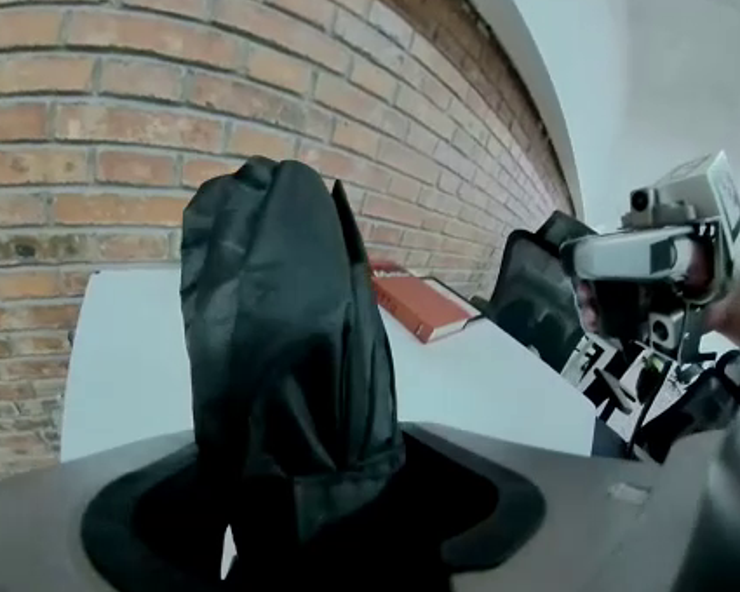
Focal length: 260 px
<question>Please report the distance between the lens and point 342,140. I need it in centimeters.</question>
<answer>44.6 cm</answer>
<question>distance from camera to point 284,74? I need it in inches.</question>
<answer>12.4 in</answer>
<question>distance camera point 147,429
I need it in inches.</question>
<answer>6.1 in</answer>
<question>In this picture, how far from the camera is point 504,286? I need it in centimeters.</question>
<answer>108.9 cm</answer>
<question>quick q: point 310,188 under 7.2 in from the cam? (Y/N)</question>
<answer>Y</answer>
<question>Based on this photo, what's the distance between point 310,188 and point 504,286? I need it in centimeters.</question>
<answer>115.0 cm</answer>
